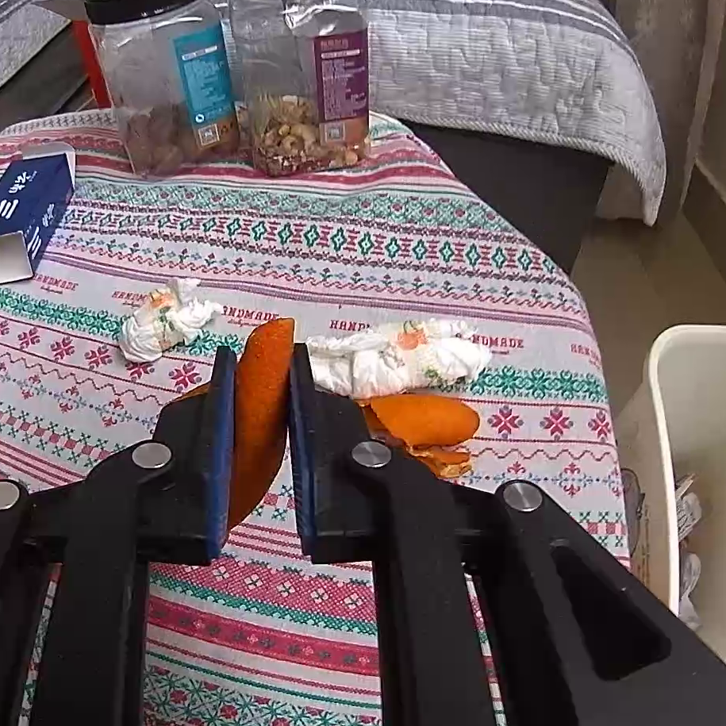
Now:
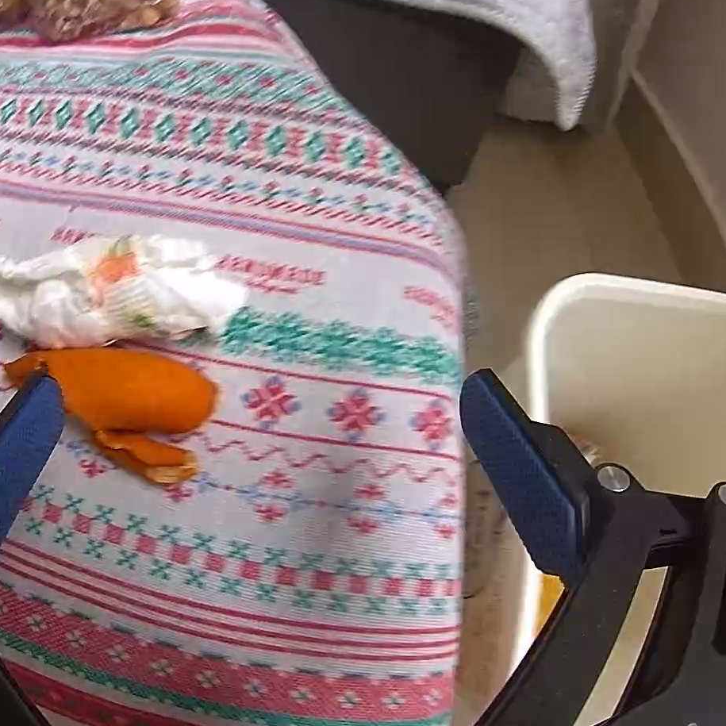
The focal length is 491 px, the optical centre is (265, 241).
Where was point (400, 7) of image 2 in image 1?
[523, 141]
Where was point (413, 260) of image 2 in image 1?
[573, 328]
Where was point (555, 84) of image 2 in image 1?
[642, 192]
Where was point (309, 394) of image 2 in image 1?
[528, 414]
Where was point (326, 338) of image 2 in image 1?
[531, 379]
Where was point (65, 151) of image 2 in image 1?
[319, 263]
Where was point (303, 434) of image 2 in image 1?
[528, 438]
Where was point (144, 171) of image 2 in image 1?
[387, 279]
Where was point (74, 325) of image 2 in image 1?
[384, 380]
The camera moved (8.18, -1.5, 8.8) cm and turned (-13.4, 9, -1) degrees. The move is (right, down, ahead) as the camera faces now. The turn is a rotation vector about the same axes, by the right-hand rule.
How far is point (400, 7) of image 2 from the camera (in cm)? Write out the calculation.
In image 1: (523, 141)
Lens distortion: too large to triangulate
Depth by eye: about 32.3 cm
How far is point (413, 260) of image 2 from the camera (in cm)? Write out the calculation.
In image 1: (573, 328)
Lens distortion: too large to triangulate
Depth by eye: about 18.8 cm
